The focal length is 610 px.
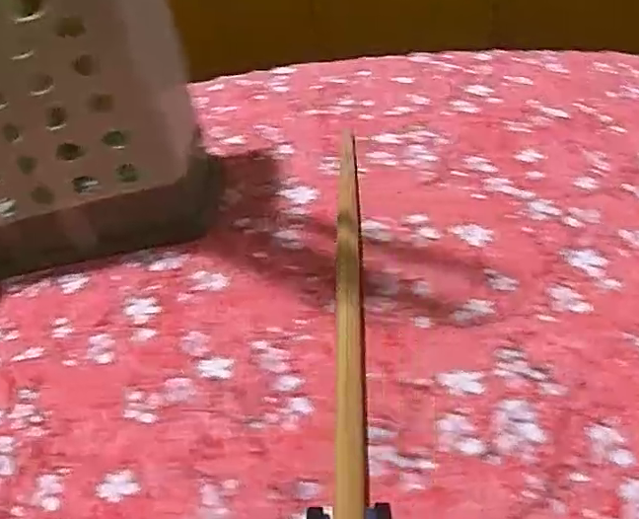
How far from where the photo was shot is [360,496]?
12.3 centimetres

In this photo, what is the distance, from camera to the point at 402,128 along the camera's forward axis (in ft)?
0.852

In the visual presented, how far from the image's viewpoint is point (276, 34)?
1.284 m

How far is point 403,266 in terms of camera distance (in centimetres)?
19.0

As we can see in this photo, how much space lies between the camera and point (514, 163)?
228 millimetres

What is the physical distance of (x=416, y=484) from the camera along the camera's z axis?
5.13 inches

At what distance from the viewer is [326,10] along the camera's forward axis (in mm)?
1250

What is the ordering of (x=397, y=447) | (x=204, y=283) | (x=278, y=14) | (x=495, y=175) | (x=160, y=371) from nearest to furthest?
(x=397, y=447)
(x=160, y=371)
(x=204, y=283)
(x=495, y=175)
(x=278, y=14)

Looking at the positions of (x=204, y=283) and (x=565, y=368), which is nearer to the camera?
(x=565, y=368)

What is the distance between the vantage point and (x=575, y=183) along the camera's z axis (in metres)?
0.214

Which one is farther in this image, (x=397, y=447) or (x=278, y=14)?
(x=278, y=14)

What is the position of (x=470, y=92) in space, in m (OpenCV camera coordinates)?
(0.071, -0.083, 0.281)

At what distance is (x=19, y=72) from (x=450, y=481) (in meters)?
0.175

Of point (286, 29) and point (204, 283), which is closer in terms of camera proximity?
point (204, 283)

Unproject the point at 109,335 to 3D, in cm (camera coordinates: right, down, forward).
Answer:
(-6.8, 2.3, 18.7)

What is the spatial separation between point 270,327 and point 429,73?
18.4 cm

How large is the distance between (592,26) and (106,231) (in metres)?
1.370

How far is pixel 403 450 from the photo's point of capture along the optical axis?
0.138 metres

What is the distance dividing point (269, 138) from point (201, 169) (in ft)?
0.168

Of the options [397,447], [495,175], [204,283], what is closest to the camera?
[397,447]

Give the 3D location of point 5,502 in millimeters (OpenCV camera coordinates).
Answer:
(-89, 63, 143)

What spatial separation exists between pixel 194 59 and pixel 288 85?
1.100m

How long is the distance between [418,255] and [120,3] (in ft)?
0.401
